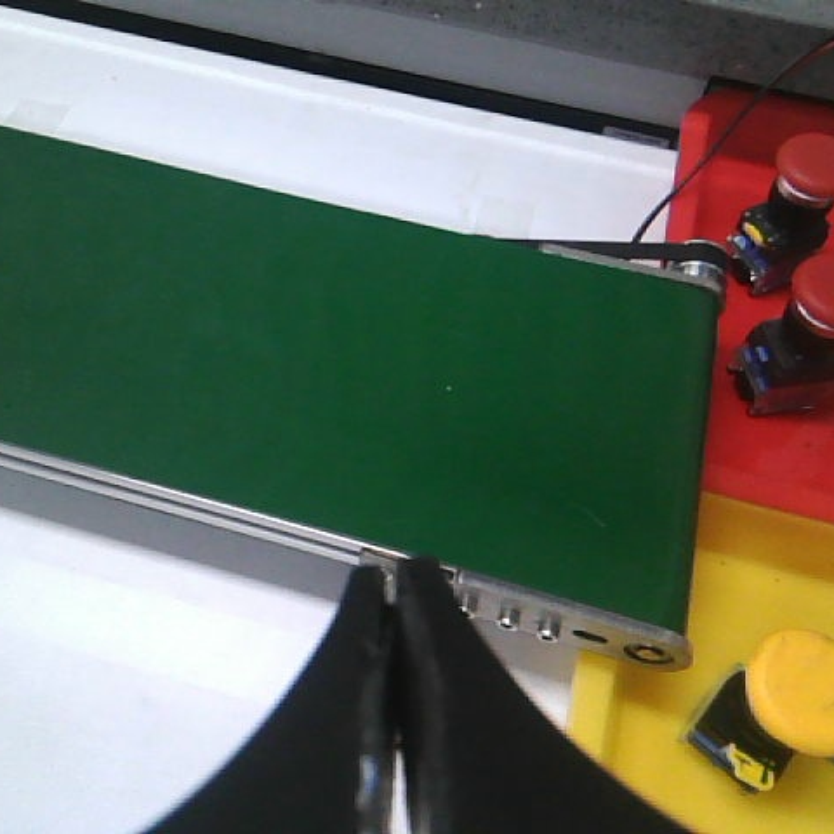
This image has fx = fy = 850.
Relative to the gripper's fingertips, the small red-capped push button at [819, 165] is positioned 18.9 cm to the right, 3.2 cm up and 30.3 cm forward.
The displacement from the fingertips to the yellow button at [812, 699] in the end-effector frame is 12.4 cm to the right, 10.6 cm down and 11.5 cm forward.
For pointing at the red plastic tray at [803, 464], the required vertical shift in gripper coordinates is down.
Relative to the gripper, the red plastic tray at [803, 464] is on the right.
